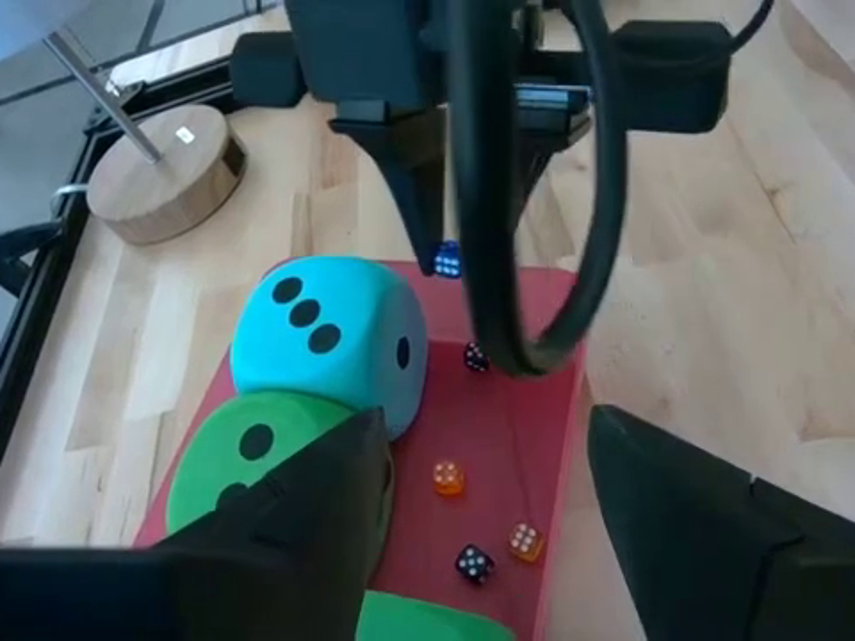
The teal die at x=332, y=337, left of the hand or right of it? Left
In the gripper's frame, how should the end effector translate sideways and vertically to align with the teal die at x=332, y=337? Left by 6.1 cm; down by 4.4 cm
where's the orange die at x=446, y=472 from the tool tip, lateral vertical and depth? Left by 0.6 cm; down by 11.8 cm; forward by 15.9 cm
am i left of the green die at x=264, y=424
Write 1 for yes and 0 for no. 0
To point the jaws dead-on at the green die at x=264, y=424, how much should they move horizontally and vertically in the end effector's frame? Left by 8.8 cm; down by 7.4 cm
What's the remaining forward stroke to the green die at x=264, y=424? 13.1 cm
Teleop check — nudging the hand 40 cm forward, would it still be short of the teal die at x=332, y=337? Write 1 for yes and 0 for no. 0
